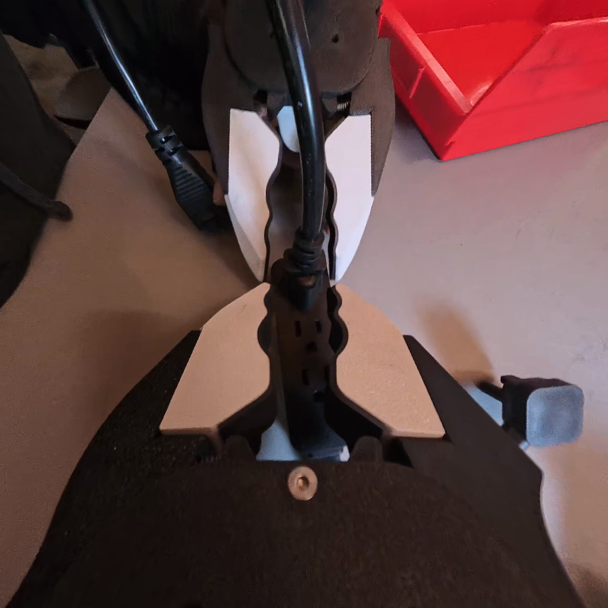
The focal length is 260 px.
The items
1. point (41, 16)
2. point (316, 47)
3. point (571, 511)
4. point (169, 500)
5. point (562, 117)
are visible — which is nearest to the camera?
point (169, 500)

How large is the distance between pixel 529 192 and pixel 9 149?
1.361 feet

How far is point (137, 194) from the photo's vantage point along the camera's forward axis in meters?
0.210

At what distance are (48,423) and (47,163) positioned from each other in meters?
0.191

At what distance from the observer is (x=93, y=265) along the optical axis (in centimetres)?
18.7

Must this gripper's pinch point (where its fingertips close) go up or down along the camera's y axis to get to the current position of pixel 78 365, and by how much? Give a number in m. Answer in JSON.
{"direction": "down", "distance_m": 0.048}

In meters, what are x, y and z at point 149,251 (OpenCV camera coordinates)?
(-0.117, -0.040, 0.194)

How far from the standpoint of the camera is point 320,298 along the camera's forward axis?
0.163 m

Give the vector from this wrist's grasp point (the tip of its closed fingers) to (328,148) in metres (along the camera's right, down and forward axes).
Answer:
(0.014, -0.077, -0.004)

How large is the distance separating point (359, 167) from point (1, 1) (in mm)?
287

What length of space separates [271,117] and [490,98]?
0.162 m

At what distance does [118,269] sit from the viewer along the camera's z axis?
0.615ft

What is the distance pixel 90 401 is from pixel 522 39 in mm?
590

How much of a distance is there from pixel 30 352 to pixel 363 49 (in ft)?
0.856

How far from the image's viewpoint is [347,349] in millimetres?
86

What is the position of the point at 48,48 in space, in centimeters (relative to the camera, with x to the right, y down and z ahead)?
(-131.5, -131.5, 131.2)

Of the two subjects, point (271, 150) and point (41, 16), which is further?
point (41, 16)

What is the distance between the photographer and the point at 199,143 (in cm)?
22.4

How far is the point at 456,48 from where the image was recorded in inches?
12.02

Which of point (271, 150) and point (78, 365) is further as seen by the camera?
point (78, 365)

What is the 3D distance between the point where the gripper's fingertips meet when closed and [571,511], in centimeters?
21.6

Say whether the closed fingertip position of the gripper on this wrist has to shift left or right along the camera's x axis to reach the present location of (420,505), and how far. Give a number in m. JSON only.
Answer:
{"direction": "right", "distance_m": 0.022}

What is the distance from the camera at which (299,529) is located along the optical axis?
0.143ft

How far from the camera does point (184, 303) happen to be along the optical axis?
7.20 inches

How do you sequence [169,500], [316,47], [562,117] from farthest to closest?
[562,117]
[316,47]
[169,500]

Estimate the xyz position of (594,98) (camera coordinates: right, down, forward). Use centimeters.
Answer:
(26.2, -18.6, 23.0)

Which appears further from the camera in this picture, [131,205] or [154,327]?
[131,205]
